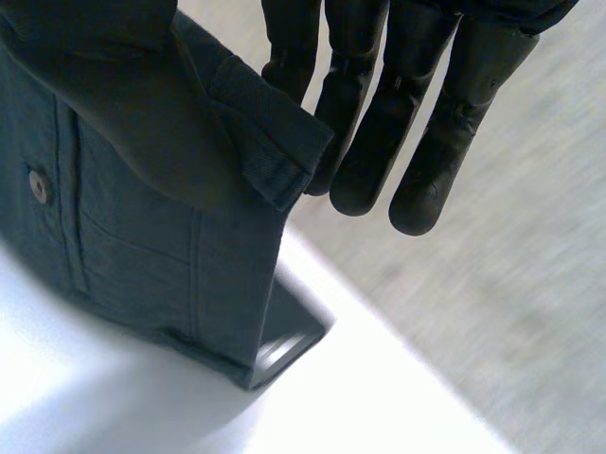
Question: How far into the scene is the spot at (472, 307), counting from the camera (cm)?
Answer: 55.3cm.

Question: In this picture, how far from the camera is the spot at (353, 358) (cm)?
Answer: 44.1cm.

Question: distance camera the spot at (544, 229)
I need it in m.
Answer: 0.513m.

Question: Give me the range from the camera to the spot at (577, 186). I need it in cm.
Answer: 49.8cm.

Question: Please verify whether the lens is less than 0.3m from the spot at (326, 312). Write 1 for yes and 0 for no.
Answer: 0

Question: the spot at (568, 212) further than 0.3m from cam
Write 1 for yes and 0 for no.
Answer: 1

